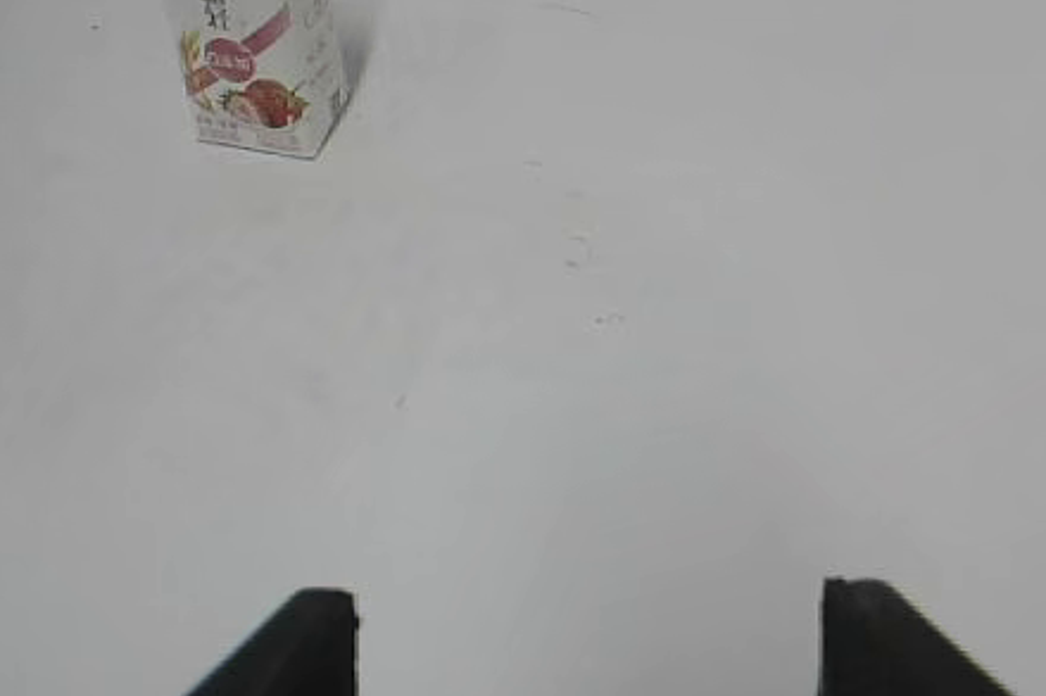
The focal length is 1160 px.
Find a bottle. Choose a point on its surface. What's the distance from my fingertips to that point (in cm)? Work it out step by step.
Where the fingertips would meet: at (593, 669), depth ≈ 12.1 cm
Bottle: at (250, 41), depth ≈ 45.3 cm
Forward = object depth - fingertip depth = 45.3 - 12.1 = 33.2 cm
Right of the fingertips ≈ -13.6 cm
Down from the fingertips ≈ -17.4 cm
Straight-line distance = √(forward² + right² + down²) = √(33.2² + (-13.6)² + (-17.4)²) = 39.9 cm
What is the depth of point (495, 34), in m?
0.567
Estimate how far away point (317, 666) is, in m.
0.102
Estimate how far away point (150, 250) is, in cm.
47.3
